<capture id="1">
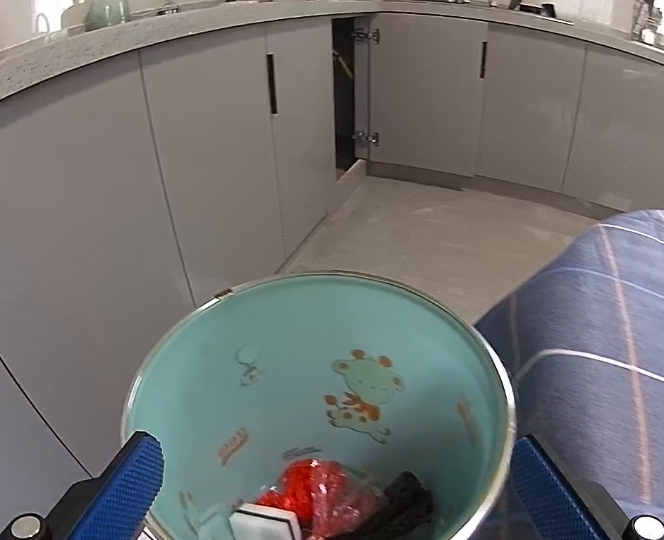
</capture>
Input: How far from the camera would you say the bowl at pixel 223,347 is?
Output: The bowl at pixel 223,347 sits about 309 millimetres away.
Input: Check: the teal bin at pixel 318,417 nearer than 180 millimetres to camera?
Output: no
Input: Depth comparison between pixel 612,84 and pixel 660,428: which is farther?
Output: Pixel 612,84.
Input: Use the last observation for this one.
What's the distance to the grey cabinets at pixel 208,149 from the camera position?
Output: The grey cabinets at pixel 208,149 sits about 811 millimetres away.
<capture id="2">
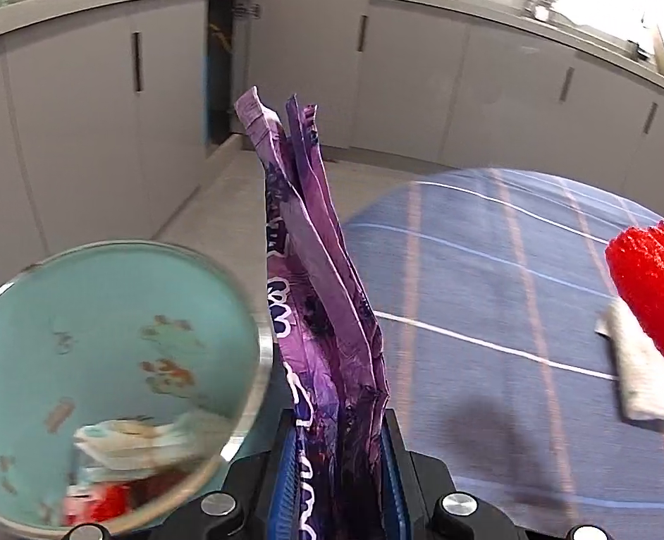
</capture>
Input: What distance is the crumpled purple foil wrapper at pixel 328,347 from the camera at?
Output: Around 128 millimetres.
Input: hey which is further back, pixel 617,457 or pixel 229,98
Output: My answer is pixel 229,98.
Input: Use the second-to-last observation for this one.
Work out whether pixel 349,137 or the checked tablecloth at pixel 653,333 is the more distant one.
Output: Pixel 349,137, I'd say.
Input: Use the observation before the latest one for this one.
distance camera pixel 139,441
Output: Roughly 94 millimetres.
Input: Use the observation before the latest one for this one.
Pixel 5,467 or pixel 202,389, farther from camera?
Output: It's pixel 5,467.
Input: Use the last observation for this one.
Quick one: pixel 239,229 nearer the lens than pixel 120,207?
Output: no
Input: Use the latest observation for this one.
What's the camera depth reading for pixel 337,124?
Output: Roughly 1750 millimetres from the viewpoint.
